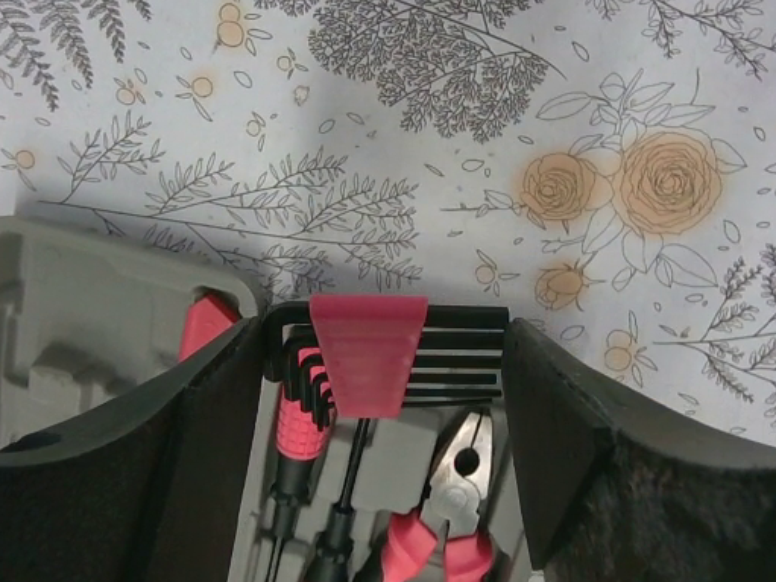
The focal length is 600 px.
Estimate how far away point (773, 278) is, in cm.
22.6
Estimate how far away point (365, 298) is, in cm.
14.2
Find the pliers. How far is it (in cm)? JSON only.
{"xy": [456, 494], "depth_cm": 23.7}
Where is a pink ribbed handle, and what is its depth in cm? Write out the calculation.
Position in the image: (468, 555)
Edges: (445, 574), (485, 574)
Span in the image = 485 − 445 = 40 px
Actual span ≈ 1.6 cm
Depth = focal length × actual span ÷ span in the image = 600 × 1.6 ÷ 40 = 24.0 cm
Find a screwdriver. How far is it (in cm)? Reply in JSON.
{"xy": [327, 578], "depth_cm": 25.3}
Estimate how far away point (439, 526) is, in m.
0.242
